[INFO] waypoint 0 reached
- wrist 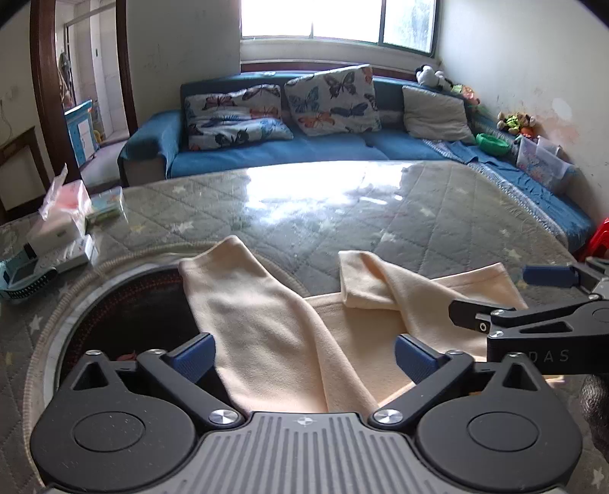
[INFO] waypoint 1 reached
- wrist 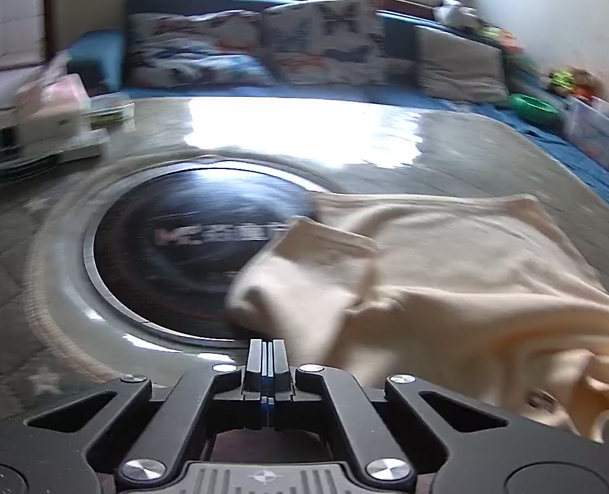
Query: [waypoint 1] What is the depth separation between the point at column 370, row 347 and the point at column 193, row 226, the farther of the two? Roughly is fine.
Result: Depth difference is 0.1 m.
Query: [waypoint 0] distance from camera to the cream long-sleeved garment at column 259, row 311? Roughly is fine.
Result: Approximately 0.2 m.
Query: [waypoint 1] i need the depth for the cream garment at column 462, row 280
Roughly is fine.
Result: It's roughly 0.3 m from the lens.
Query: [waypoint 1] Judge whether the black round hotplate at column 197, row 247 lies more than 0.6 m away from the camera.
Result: nope
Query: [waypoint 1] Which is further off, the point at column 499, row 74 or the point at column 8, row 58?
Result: I think the point at column 8, row 58.
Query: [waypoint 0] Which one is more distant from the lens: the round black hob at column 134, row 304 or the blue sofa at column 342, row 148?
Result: The blue sofa lies farther out.
